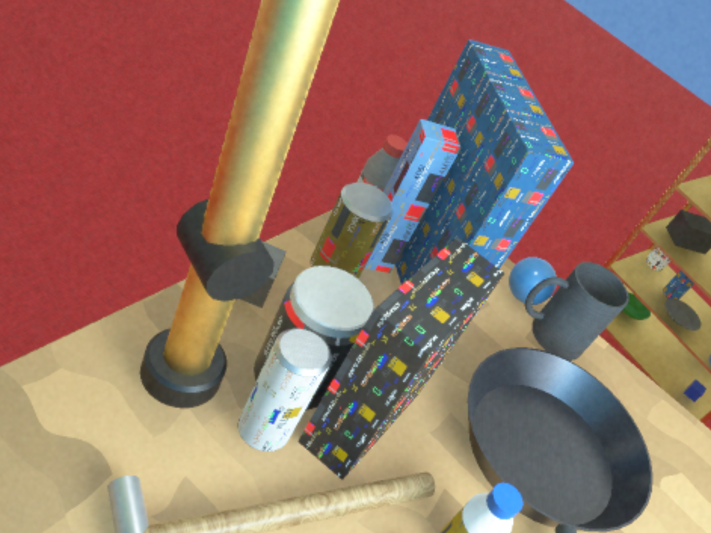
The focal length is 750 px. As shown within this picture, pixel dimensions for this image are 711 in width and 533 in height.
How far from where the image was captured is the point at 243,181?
0.56 metres

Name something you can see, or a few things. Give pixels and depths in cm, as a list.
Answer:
- can (284, 388): 66.1 cm
- hammer (230, 526): 64.3 cm
- box (488, 162): 81.2 cm

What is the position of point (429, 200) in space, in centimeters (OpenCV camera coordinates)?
(9.0, -8.0, 89.9)

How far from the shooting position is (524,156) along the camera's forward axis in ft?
2.46

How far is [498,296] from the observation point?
1036mm

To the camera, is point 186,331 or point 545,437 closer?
point 186,331

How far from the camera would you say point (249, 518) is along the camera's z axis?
2.141ft

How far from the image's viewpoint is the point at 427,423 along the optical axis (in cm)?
83.1

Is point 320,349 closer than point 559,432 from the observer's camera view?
Yes

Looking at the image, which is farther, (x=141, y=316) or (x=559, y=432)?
(x=559, y=432)

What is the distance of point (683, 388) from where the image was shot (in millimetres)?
2541

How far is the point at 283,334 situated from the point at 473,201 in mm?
289

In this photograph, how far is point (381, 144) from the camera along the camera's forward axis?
2938mm

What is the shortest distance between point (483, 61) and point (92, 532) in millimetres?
627

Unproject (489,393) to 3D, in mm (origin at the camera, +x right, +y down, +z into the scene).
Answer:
(163, 154, 893)

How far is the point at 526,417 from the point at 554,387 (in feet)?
0.23

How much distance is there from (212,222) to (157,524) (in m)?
0.26

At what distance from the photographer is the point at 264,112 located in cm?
51.7
